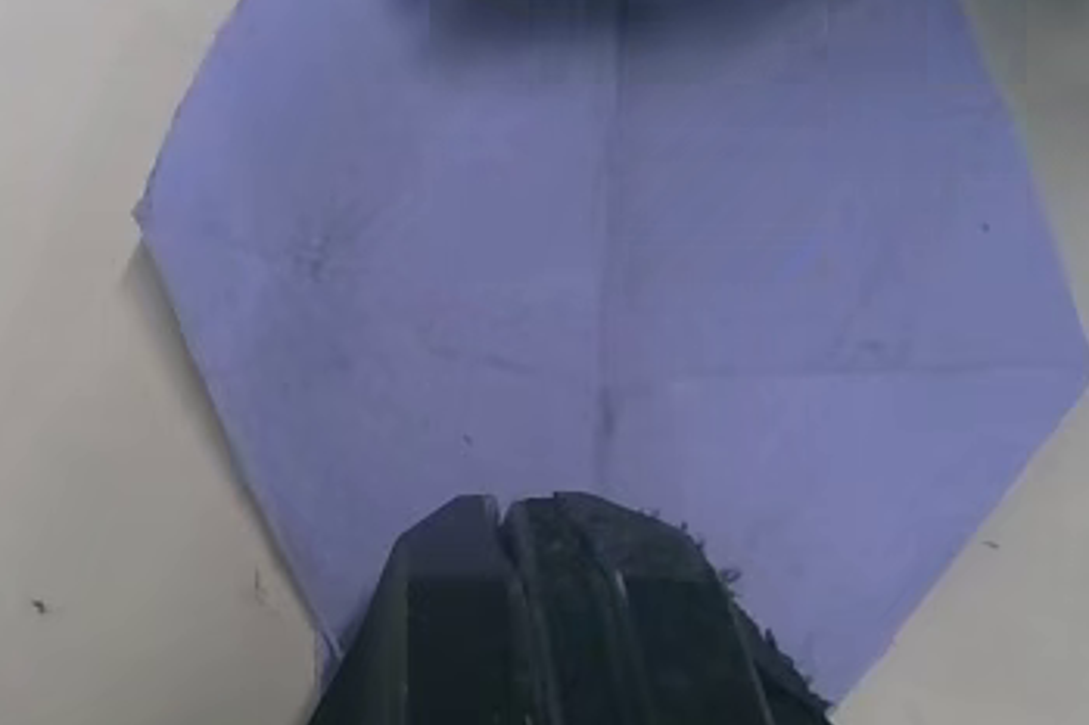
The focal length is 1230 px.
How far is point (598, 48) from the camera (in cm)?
11.9
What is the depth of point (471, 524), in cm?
8.5
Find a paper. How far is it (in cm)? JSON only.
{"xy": [689, 247], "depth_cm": 11.4}
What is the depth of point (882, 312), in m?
0.113
